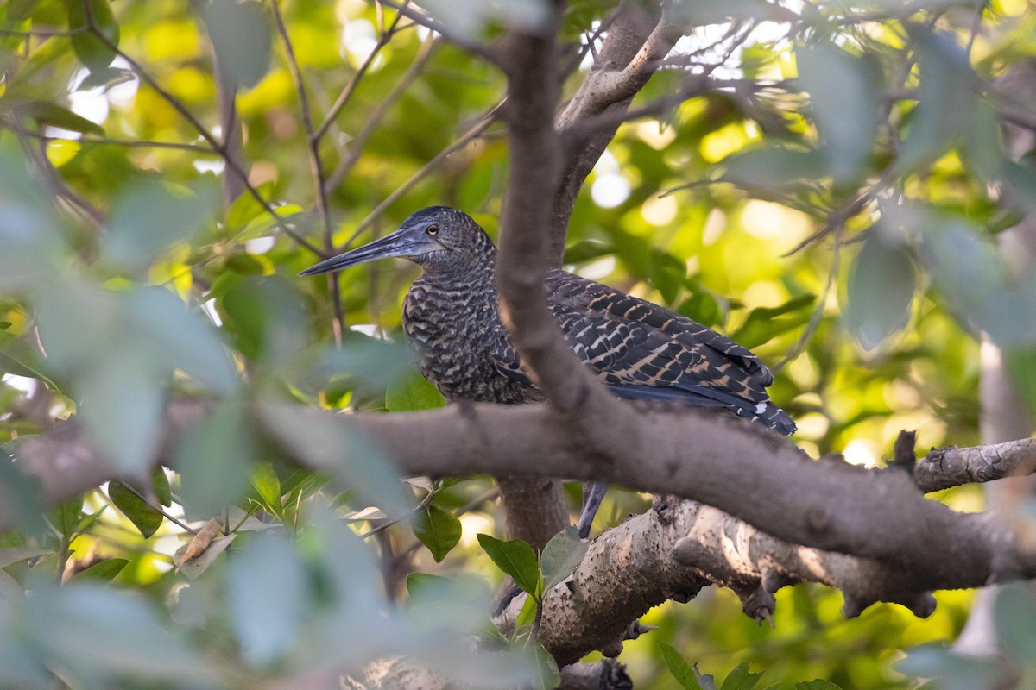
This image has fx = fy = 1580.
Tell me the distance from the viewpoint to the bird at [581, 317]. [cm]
139.8
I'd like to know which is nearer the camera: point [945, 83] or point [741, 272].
point [945, 83]
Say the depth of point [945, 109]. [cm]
70.2
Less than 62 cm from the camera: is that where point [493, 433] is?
no
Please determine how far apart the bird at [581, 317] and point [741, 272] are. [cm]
36.2
